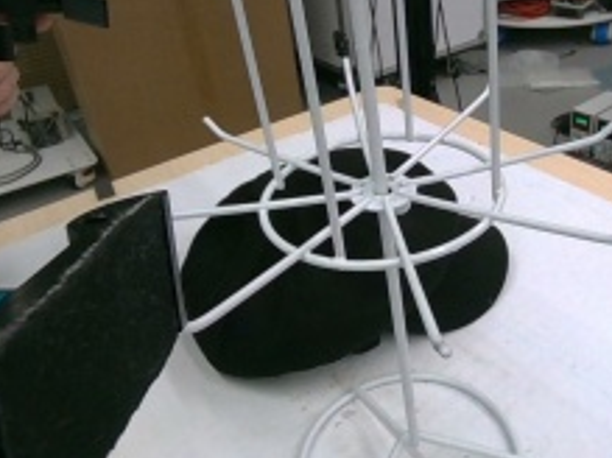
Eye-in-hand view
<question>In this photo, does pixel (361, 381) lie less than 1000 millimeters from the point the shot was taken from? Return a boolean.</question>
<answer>True</answer>
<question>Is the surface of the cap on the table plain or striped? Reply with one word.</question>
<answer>Plain</answer>
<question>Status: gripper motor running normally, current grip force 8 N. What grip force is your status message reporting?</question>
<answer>8 N</answer>
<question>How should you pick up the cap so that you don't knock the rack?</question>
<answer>Grip it gently, clear of the wire arms.</answer>
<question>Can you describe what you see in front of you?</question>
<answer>A white wire rack with radiating arms stands on a white-topped table with a black cap lying behind it, and a dark gripper finger is visible at the left.</answer>
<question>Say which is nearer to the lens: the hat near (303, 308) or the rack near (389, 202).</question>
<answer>rack</answer>
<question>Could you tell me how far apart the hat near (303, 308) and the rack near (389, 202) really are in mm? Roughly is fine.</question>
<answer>194</answer>
